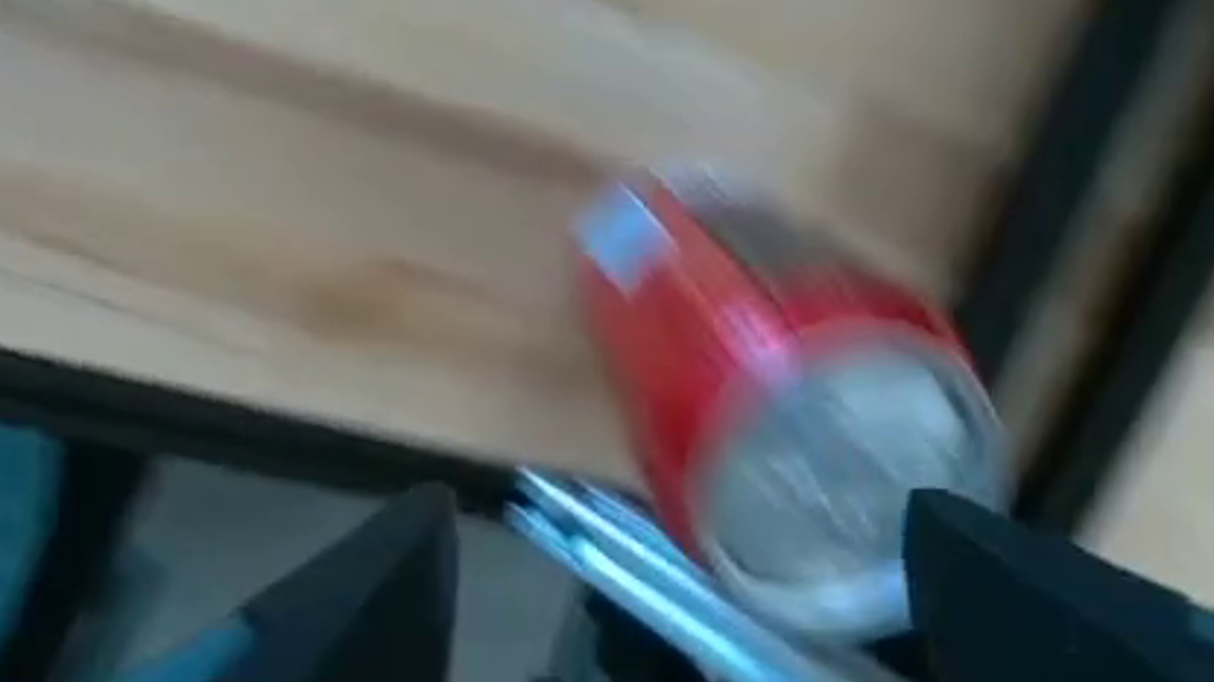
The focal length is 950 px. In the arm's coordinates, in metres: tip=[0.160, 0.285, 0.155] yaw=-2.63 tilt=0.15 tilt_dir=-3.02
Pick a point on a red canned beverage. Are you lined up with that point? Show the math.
Red canned beverage: at (808, 405)
Spot straight below the gripper: (572, 188)
Error right in the picture ≈ 0.026 m
Error up in the picture ≈ -0.008 m
Picture right, in the arm's axes = (cos(yaw), sin(yaw)) = (cos(-2.63), sin(-2.63)) = (-0.872, -0.490)
Picture up, in the arm's axes = (-sin(yaw), cos(yaw)) = (0.490, -0.872)
Move = error right × picture right + error up × picture up = 0.026 × (-0.872, -0.490) + (-0.008) × (0.490, -0.872) = (-0.027, -0.006) m
New position = tip + move = (0.160, 0.285) + (-0.027, -0.006) = (0.133, 0.279) m
Distance to move = √((-0.027)² + (-0.006)²) = 0.028 m
Lined up (within 0.02 m)? 0.028 ≥ 0.02, so no
